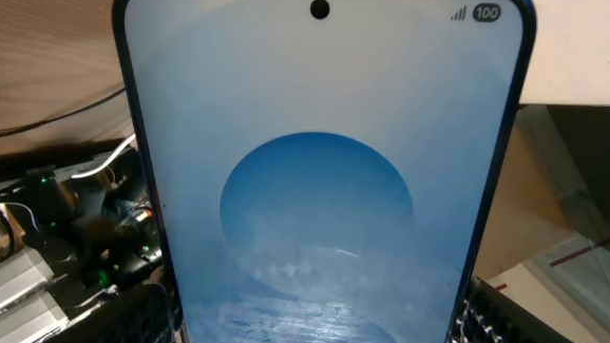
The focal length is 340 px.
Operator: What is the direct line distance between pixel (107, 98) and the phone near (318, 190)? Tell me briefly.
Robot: About 445 millimeters.
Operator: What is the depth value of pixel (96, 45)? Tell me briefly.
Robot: Roughly 314 millimeters.
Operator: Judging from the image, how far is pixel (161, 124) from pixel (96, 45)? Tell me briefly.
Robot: I get 305 millimeters.
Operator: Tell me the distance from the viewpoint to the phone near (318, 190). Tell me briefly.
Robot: I'd say 77 millimeters.
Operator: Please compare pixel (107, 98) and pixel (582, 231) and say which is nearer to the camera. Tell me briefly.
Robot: pixel (107, 98)
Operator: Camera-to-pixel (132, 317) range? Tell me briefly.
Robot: It's roughly 78 millimeters from the lens.
